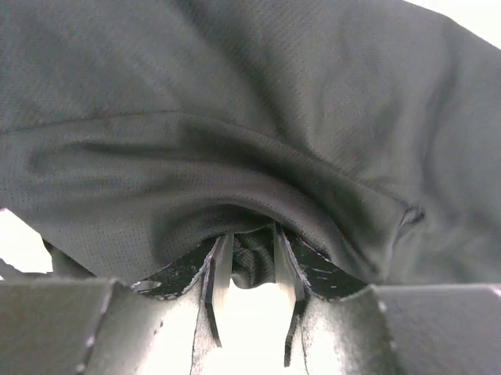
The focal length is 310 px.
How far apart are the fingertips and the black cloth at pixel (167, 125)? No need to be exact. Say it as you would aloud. six centimetres
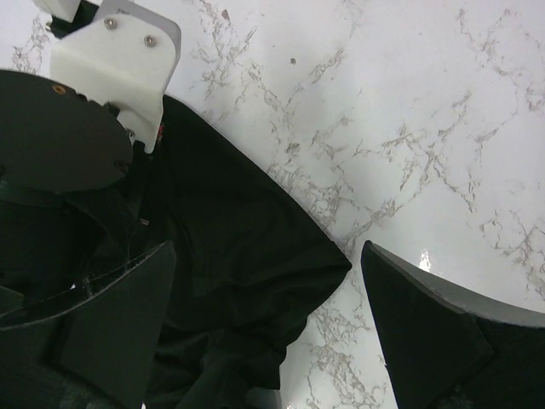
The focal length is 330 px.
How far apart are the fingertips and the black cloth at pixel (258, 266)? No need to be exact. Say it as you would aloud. fourteen centimetres
